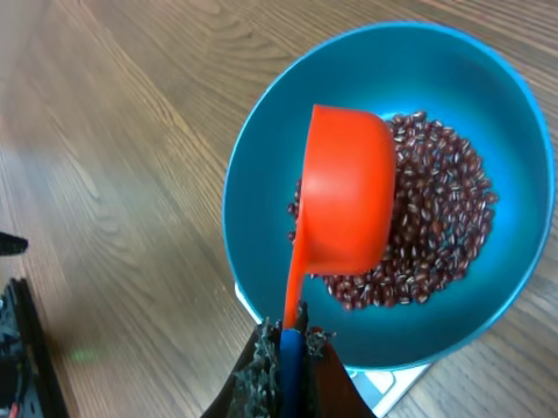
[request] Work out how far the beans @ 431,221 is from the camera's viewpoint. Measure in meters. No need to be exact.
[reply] 0.21 meters
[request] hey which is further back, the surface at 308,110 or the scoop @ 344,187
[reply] The surface at 308,110
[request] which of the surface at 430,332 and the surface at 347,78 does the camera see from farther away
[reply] The surface at 347,78
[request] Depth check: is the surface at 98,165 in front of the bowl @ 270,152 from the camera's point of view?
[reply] No
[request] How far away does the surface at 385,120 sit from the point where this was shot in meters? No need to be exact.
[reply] 0.24 meters
